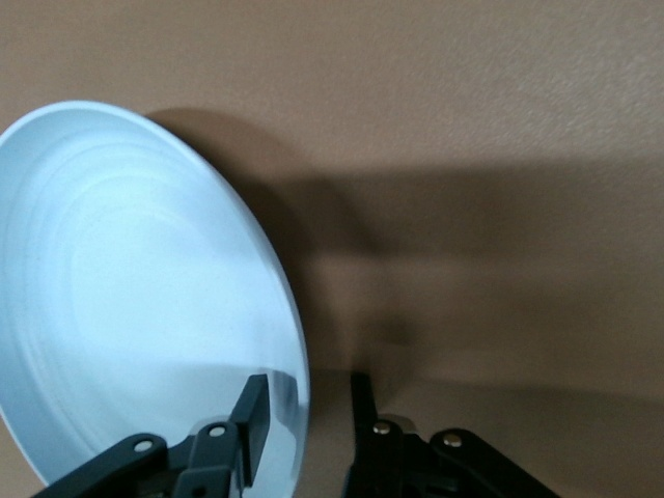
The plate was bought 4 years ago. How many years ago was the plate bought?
The plate was bought 4 years ago.
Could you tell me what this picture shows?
A pale blue plate sits beside the open black fingers of a gripper, with soft shadows falling across a plain brown surface.
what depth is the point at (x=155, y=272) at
Around 18.6 centimeters.
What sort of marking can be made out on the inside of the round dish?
faint concentric rings
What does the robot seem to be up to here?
picking up or placing a plate
